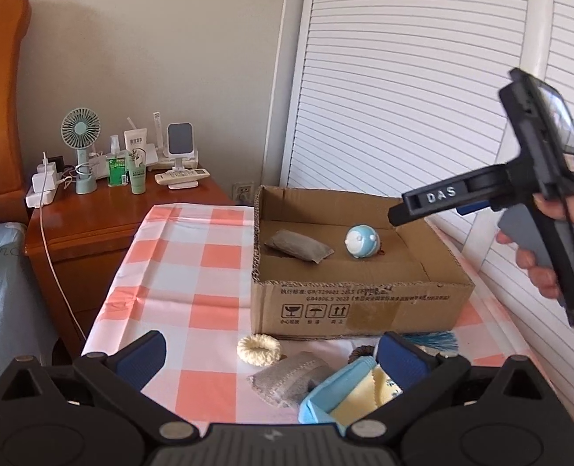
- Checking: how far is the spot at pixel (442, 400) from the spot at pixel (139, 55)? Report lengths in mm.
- 1014 mm
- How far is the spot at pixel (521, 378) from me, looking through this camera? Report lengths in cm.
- 7.1 cm
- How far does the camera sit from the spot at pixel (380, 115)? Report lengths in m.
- 0.747 m
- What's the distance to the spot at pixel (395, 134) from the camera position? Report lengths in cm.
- 72.0 cm
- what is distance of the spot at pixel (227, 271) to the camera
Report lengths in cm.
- 42.8 cm
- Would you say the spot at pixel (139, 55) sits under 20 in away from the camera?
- No
